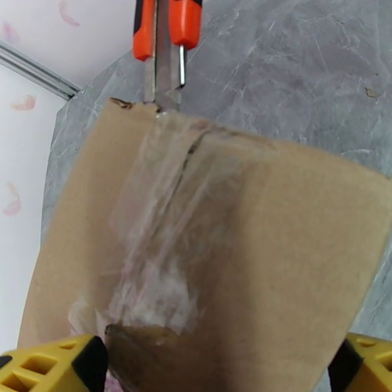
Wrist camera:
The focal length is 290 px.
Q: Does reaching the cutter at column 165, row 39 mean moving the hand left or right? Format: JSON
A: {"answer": "left"}
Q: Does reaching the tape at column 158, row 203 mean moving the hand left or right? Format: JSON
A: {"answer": "left"}
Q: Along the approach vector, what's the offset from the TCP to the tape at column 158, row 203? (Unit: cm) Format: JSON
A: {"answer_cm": 3}
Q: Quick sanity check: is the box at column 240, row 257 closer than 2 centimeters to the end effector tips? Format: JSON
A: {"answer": false}
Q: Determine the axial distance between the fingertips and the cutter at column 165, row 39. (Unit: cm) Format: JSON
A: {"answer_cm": 6}
